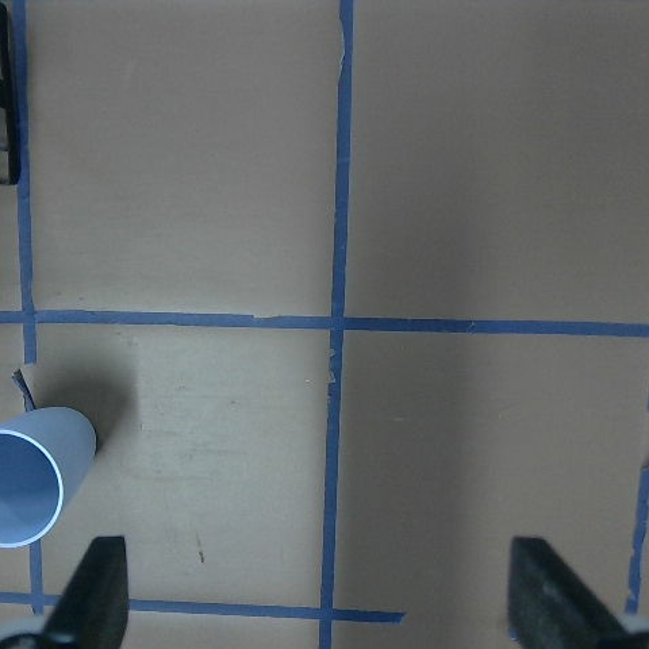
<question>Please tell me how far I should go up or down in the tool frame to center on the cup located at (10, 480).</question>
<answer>0.090 metres down</answer>
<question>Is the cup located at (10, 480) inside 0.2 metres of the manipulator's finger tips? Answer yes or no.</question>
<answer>no</answer>
